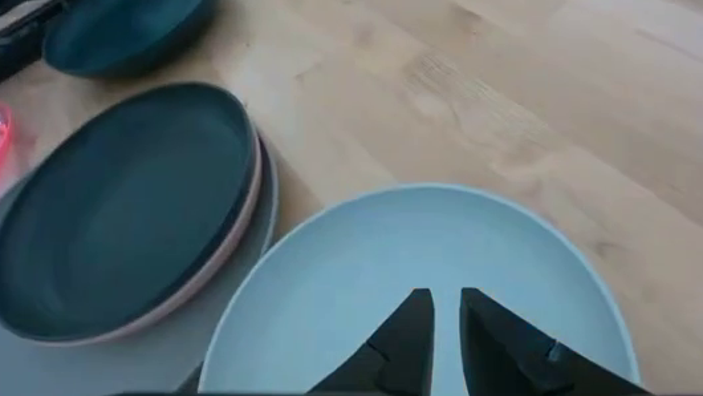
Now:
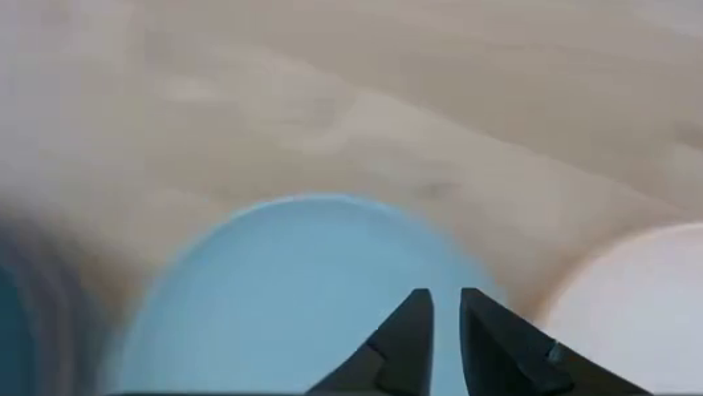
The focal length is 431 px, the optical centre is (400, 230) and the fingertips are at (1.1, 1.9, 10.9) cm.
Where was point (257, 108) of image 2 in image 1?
[477, 133]
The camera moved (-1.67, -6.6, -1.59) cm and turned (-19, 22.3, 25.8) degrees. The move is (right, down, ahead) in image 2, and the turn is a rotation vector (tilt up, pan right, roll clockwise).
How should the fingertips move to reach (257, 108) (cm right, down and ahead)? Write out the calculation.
In image 1: (477, 133)
Lens distortion: small
Without the rotation = (477, 133) rotated by (19, -22.3, -25.8) degrees = (213, -27)
Parallax in y = -27 − 108 = -135 px
Pixels from centre = -27 − 230 = -257 px
Depth = (focal length × move down − pixels from centre × move ahead) ÷ parallax = (431 × (-6.6) − (-257) × (-1.59)) ÷ (-135) = (-2844.6 − 408.63) ÷ (-135) = -3253.23 ÷ (-135) = 24.1 cm
Right of the camera = (x − centre x) × depth ÷ focal length = (257 − 400) × 24.1 ÷ 431 = -8.0 cm
Down from the camera = (y − centre y) × depth ÷ focal length = (108 − 230) × 24.1 ÷ 431 = -6.8 cm
From the fingertips = (right, down, depth) − fingertips = (-8.0, -6.8, 24.1) − (1.1, 1.9, 10.9) = (-9.1, -8.7, 13.2) cm
Between the fingers? no
